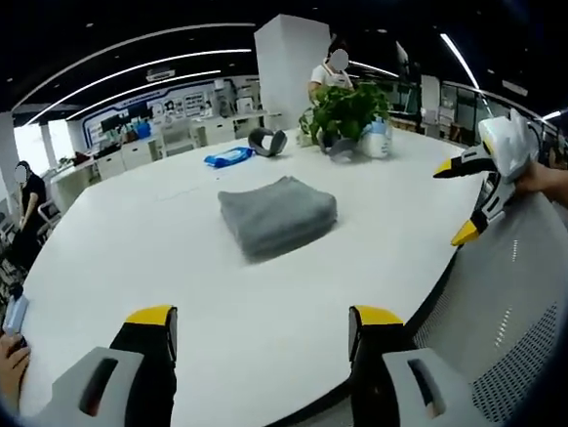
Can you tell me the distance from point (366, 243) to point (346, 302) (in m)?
0.12

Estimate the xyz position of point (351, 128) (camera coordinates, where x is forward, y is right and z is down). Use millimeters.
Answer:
(665, 244, -300)

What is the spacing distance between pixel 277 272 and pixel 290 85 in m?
3.34

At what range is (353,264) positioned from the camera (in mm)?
289

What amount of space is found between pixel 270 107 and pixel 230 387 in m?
3.90

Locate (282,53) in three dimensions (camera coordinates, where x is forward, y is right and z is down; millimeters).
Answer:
(2636, 22, -2611)

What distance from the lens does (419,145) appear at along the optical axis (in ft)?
3.34

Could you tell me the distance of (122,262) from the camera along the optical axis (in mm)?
295

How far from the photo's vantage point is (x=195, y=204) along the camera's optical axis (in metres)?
0.47

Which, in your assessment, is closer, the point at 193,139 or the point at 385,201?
the point at 385,201

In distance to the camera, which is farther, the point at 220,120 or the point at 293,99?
the point at 293,99

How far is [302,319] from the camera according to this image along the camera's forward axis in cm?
21.9

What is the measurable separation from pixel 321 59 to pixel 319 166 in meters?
3.40

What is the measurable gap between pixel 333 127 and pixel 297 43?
310.4 cm

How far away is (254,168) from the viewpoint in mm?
669

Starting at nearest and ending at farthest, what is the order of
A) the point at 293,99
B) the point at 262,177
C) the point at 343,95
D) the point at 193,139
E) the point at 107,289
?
1. the point at 107,289
2. the point at 262,177
3. the point at 343,95
4. the point at 193,139
5. the point at 293,99

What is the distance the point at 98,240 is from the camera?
1.150ft

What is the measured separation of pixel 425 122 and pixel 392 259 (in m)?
3.12

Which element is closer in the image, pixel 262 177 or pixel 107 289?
pixel 107 289

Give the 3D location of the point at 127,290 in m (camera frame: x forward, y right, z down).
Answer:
(0.241, -0.246, 0.123)

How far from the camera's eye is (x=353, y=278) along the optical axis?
0.872ft

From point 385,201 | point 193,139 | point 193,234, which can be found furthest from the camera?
point 193,139

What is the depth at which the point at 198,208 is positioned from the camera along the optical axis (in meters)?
0.46
